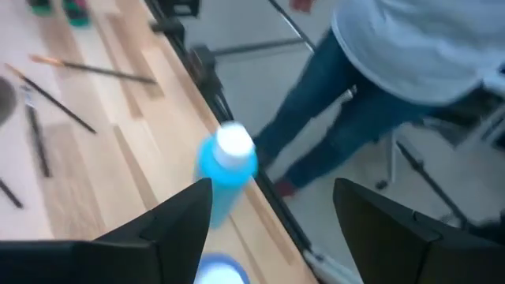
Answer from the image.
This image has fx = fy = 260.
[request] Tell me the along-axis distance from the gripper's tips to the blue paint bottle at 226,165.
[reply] About 8.2 centimeters along the axis.
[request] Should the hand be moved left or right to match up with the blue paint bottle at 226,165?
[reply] My answer: left.
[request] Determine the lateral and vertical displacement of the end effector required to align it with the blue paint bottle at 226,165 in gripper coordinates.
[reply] The gripper should go 3.1 centimeters to the left and 2.7 centimeters down.
